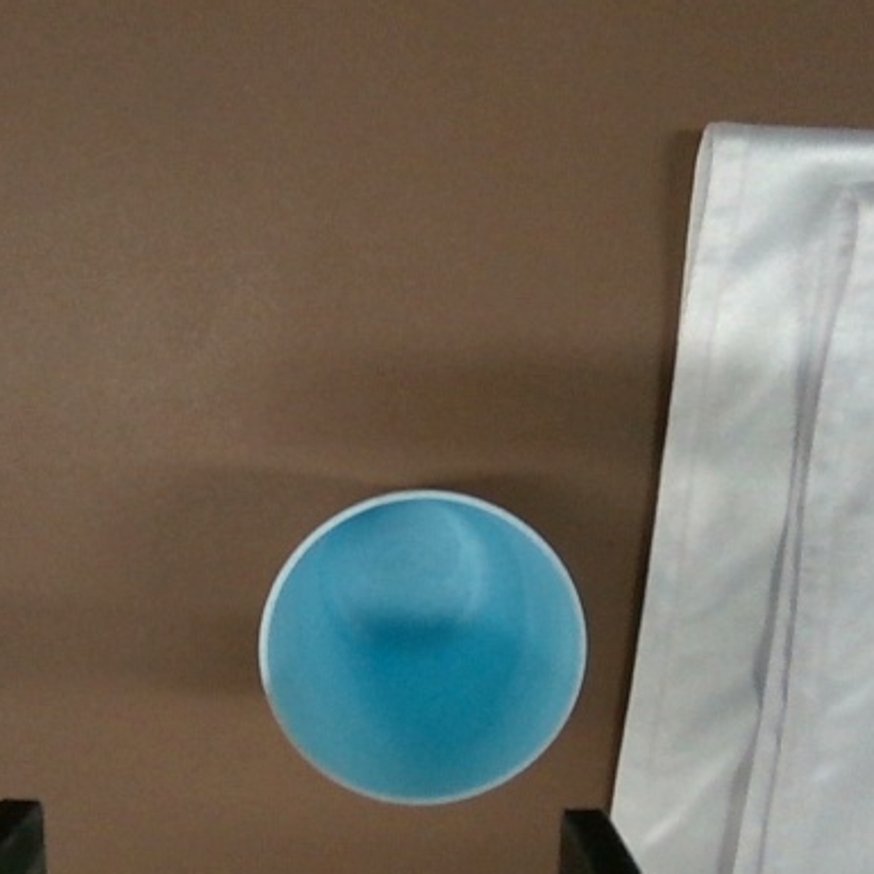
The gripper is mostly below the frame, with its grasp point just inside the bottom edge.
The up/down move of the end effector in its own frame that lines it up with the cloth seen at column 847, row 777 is 4 cm down.
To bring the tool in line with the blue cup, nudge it right.
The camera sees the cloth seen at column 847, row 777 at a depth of 29 cm.
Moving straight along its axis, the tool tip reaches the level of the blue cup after 13 cm.
